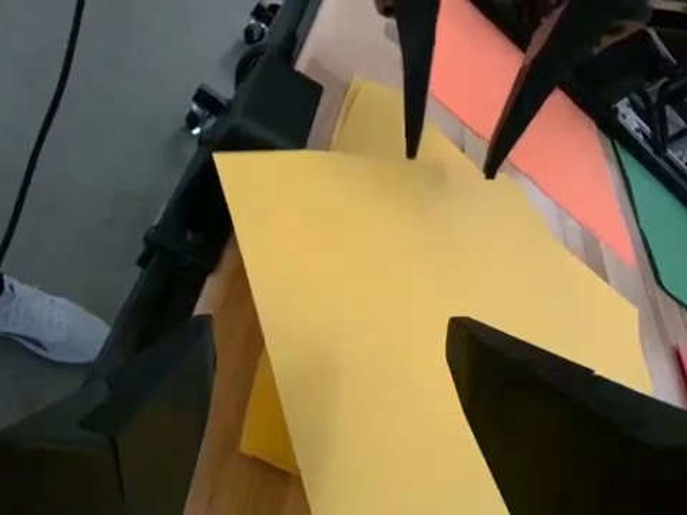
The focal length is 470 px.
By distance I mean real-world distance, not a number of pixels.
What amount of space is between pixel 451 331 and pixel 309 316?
3.03 inches

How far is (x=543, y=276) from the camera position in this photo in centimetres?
32.6

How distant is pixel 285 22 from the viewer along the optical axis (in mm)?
268

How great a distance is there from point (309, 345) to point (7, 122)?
100.2cm

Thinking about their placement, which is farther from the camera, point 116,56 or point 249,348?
point 116,56

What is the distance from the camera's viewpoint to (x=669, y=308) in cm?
47.4

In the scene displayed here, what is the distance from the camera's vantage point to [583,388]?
74 millimetres

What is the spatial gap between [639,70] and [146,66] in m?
1.055

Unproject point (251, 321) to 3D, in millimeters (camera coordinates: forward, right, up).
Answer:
(168, -34, -23)

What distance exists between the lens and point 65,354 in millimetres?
759

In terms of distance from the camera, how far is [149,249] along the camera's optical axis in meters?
0.162

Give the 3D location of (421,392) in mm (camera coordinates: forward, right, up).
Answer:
(199, 32, -57)

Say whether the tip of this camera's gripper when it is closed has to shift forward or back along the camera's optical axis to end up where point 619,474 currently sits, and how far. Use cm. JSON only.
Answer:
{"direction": "back", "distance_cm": 4.8}

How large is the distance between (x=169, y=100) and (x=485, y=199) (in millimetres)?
1048

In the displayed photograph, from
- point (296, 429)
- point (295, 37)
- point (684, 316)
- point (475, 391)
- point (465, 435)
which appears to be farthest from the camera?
point (684, 316)

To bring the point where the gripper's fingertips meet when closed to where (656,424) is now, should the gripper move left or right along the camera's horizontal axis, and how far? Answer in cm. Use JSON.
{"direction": "right", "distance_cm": 4.2}

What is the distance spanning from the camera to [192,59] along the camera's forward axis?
4.125ft

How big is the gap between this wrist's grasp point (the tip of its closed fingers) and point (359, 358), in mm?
78

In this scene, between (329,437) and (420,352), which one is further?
(420,352)

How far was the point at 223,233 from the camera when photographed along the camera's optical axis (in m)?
0.177

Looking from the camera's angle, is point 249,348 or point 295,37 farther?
point 295,37

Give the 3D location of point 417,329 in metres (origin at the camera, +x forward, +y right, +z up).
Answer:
(0.216, 0.033, -0.033)

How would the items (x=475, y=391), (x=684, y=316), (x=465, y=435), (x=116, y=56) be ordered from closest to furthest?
(x=475, y=391)
(x=465, y=435)
(x=684, y=316)
(x=116, y=56)

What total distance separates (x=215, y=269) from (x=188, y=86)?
3.905 feet

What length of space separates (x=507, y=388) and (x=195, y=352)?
0.056 meters

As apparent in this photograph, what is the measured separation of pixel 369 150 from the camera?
0.258 meters

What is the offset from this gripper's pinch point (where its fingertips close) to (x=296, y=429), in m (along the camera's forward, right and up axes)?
(0.041, -0.015, -0.037)
